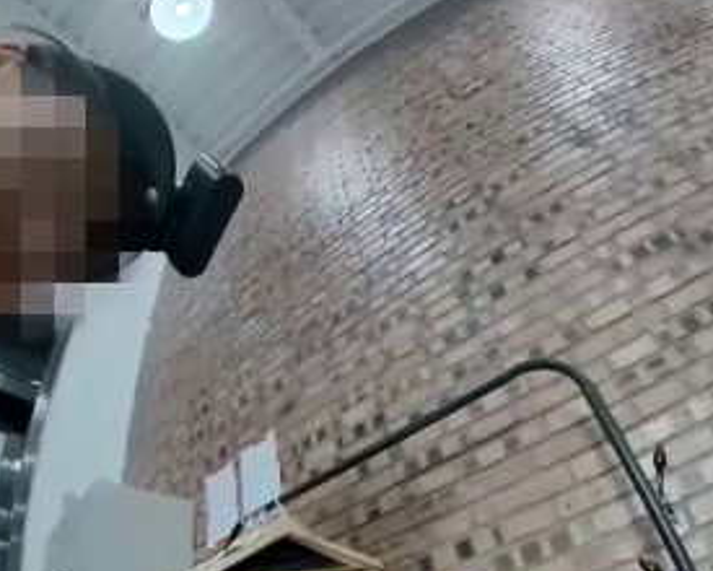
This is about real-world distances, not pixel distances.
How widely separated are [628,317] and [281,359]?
1.275 metres

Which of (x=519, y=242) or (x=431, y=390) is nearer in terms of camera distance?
(x=431, y=390)

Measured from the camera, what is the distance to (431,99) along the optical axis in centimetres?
223.7

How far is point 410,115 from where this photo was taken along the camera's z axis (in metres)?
2.248

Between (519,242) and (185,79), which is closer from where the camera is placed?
(519,242)

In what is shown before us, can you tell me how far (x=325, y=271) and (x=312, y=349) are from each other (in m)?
0.393

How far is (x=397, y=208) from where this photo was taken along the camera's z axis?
170.9cm

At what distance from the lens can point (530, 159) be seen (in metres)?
1.402

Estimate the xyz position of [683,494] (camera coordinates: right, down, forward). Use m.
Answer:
(0.624, 0.379, 0.507)

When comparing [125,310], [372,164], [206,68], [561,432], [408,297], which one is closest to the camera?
[561,432]

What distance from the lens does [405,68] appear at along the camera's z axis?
9.388 feet

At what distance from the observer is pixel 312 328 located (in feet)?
5.223

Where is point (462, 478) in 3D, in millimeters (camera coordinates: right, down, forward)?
(244, 463, 844)

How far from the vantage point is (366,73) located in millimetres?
3333

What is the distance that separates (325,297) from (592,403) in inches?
48.32

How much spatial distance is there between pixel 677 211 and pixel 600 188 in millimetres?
269

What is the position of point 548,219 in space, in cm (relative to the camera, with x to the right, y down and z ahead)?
(58.8, -23.5, 116.8)

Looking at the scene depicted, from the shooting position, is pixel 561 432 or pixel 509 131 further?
pixel 509 131

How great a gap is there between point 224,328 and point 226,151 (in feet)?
9.744

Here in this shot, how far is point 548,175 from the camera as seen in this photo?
129.3 centimetres

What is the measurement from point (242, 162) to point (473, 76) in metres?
2.433

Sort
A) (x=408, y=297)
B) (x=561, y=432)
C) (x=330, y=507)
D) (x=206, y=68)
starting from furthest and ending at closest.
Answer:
(x=206, y=68), (x=408, y=297), (x=330, y=507), (x=561, y=432)

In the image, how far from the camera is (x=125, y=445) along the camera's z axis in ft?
7.504
